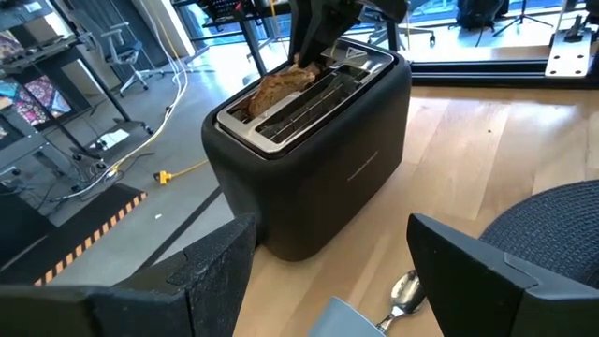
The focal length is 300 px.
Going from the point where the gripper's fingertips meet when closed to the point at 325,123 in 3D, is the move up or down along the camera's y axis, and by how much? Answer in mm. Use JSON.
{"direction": "up", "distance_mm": 66}

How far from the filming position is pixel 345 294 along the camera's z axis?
12.92 inches

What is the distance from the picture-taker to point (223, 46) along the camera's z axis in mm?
4673

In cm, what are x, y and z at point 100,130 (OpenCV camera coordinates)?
(-214.7, -43.7, 319.3)

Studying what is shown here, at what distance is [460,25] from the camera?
9.340ft

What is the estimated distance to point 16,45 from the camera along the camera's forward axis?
2.68 metres

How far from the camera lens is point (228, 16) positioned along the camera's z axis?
2.27 meters

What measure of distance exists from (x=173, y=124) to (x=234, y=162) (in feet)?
9.88

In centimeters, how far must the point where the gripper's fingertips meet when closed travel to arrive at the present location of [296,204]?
19.2

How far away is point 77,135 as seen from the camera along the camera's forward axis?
3.26m

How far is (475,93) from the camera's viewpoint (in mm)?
542

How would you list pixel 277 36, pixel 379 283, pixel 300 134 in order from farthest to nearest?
pixel 277 36
pixel 379 283
pixel 300 134

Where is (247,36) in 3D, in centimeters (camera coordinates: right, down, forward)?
(-47.9, -118.6, 263.8)

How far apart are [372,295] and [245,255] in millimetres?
267

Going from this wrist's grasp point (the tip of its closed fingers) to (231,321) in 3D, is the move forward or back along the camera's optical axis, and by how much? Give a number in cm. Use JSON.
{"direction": "back", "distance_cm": 2.6}

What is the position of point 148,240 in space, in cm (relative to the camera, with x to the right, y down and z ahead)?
(-90.3, 40.2, 176.5)

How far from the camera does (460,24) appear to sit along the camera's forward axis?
2.84m

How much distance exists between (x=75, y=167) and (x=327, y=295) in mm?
2997

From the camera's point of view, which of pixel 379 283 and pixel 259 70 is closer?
pixel 379 283

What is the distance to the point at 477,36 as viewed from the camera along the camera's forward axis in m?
2.61

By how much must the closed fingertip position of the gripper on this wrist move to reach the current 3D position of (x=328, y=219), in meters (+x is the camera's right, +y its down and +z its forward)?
(0.021, 0.037, 0.245)

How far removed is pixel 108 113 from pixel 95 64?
76.0 cm

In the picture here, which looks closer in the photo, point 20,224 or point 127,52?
point 20,224

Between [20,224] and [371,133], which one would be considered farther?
[20,224]

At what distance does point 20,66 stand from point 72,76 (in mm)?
1548

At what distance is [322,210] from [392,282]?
0.353 ft

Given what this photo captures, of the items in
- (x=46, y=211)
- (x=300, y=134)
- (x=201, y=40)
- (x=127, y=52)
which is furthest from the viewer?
(x=201, y=40)
